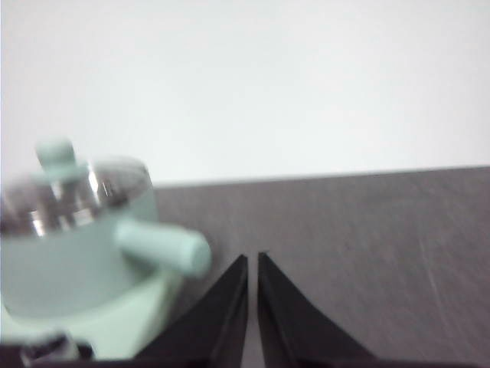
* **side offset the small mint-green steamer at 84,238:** 14 cm to the left
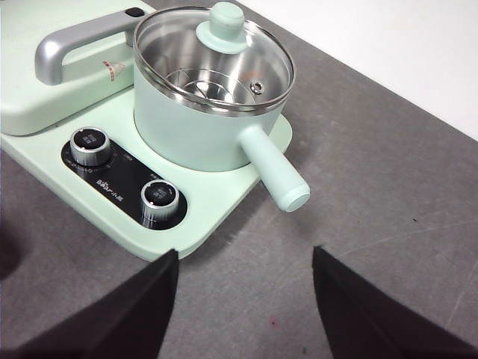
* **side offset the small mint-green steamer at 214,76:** 3 cm to the left
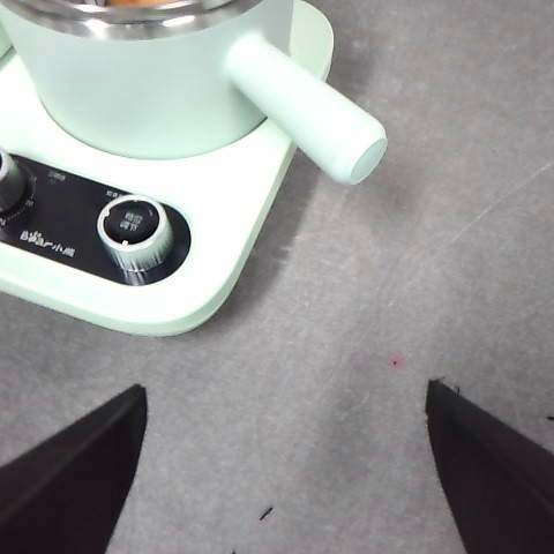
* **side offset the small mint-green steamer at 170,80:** 5 cm to the left
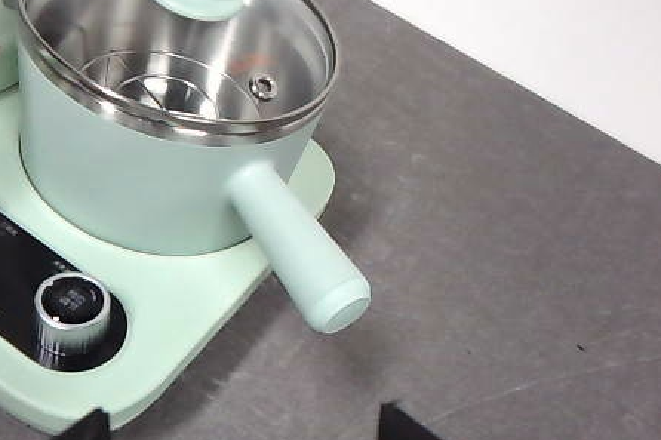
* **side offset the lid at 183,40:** 3 cm to the left
